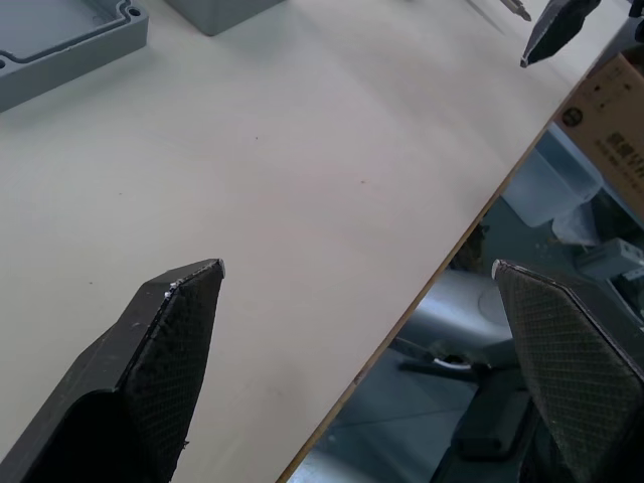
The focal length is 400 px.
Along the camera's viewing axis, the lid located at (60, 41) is fifteen centimetres out.
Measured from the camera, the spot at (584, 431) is seven centimetres away.
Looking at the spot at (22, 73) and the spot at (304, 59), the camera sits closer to the spot at (22, 73).
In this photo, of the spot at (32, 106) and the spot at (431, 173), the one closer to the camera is the spot at (32, 106).
